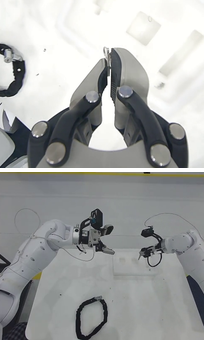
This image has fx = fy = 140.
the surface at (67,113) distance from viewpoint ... 82 millimeters.
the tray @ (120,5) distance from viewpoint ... 237 millimeters.
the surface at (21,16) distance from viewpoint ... 362 millimeters.
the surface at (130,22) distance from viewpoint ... 243 millimeters.
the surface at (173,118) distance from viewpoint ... 320 millimeters.
